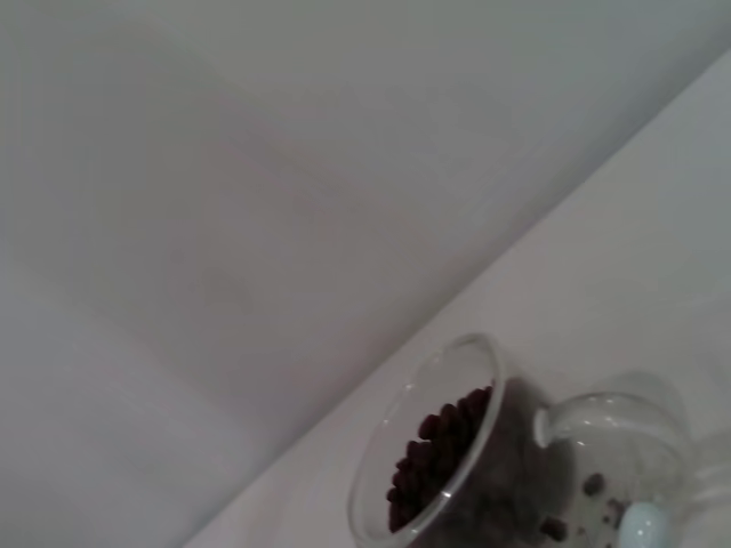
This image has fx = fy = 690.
Query: How far is point x=329, y=376 away from point x=160, y=85? Give it in mm. Tell me briefly.
Result: Straight line: 284 millimeters.
Query: How far is point x=281, y=356 away from point x=162, y=282? Give it in mm. Tell me briefly.
Result: Straight line: 120 millimeters.
Query: How far is point x=689, y=460 away from point x=101, y=66? Give it in mm. Tell me briefly.
Result: Straight line: 428 millimeters.
Query: Compute the depth of point x=689, y=460 in camera coordinates. Give it in mm. Tell me briefly.
Result: It's about 255 millimeters away.
